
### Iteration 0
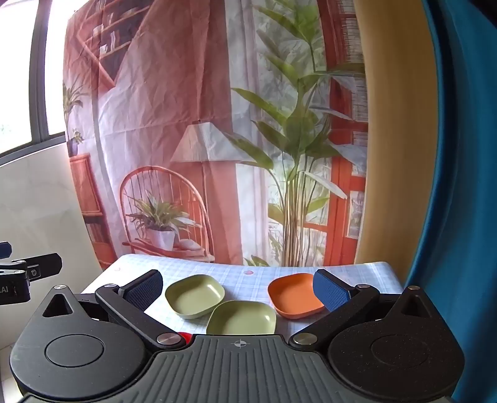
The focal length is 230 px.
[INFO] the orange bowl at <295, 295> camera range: 57.3 cm
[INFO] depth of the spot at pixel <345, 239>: 67.5 cm
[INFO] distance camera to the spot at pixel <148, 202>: 85.2 cm
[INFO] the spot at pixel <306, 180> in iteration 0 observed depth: 65.3 cm
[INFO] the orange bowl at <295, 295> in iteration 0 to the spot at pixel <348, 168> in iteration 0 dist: 38.0 cm

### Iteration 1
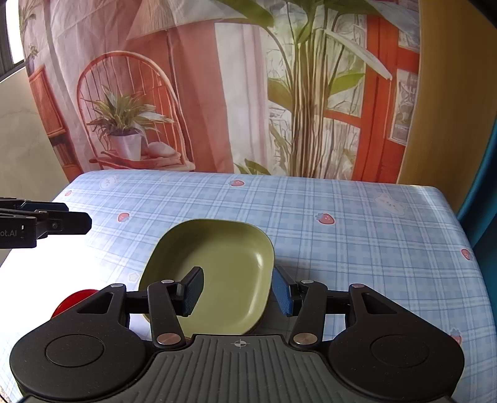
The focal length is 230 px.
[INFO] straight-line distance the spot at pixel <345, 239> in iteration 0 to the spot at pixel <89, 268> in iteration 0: 136.0 cm
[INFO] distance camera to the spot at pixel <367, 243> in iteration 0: 66.1 cm

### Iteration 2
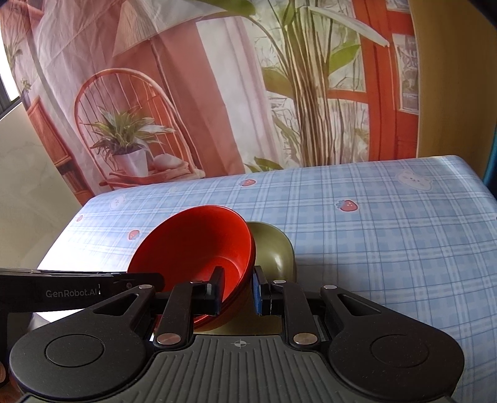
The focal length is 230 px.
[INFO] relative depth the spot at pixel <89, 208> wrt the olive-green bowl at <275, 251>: 33.1 cm
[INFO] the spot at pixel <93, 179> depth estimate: 77.2 cm
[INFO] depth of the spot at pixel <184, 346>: 5.4 cm
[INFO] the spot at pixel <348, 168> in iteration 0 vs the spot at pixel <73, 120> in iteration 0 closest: The spot at pixel <348, 168> in iteration 0
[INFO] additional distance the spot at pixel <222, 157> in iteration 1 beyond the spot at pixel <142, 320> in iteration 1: 32.4 cm
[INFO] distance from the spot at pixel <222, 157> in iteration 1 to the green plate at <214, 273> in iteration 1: 35.9 cm
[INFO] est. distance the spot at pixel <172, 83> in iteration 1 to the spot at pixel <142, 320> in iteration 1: 47.6 cm
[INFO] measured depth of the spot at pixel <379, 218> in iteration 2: 26.6 cm
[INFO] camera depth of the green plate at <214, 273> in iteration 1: 28.5 cm
